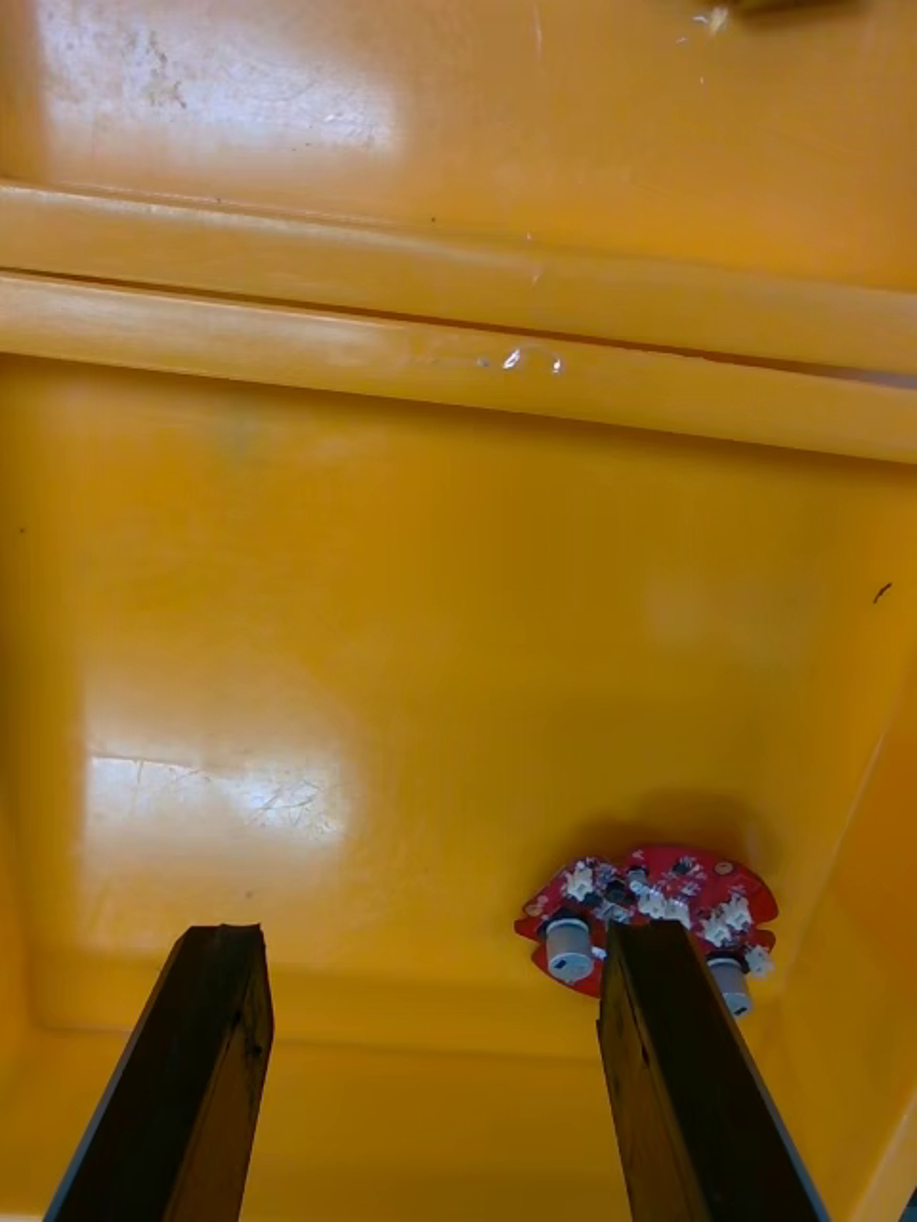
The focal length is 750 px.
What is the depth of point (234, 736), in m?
0.254
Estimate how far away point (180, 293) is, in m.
0.146
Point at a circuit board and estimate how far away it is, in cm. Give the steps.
Pixel: (650, 898)
Endpoints: (526, 905), (774, 942)
Apparent span = √((774 − 526)² + (942 − 905)²) = 251 px
Actual span ≈ 9.4 cm
Depth = focal length × actual span ÷ apparent span = 750 × 9.4 ÷ 251 = 28.1 cm
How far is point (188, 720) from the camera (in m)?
0.252
